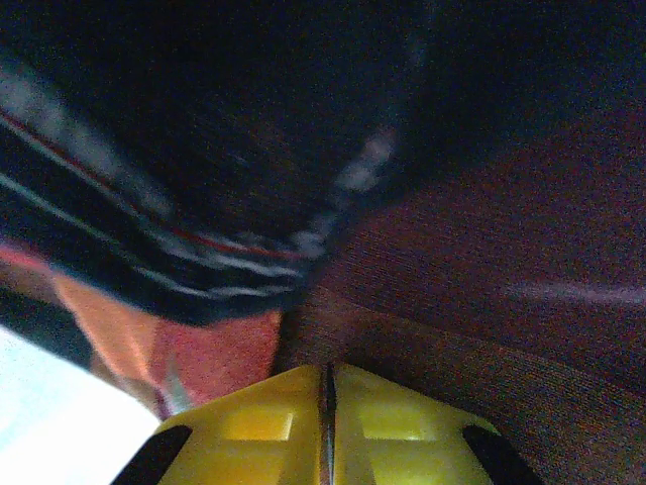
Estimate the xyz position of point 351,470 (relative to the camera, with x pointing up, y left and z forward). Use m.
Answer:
(-0.031, -0.004, 0.053)

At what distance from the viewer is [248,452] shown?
5.8 centimetres

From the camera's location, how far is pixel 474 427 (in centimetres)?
6.3

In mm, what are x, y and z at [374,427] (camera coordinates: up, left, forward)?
(-34, -10, 72)

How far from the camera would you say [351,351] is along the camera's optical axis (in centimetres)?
9.7

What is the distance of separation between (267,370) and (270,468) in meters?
0.04

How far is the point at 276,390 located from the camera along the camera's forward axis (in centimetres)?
7.6

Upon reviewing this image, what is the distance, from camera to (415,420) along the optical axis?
0.07 m

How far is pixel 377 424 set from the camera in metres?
0.07

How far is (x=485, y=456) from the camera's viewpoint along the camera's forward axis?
2.20 inches

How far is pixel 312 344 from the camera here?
3.93 inches

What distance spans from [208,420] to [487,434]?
4.5 cm

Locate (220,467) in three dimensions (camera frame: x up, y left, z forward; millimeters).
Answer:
(-34, 15, 59)

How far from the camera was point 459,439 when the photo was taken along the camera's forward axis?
6.0 cm
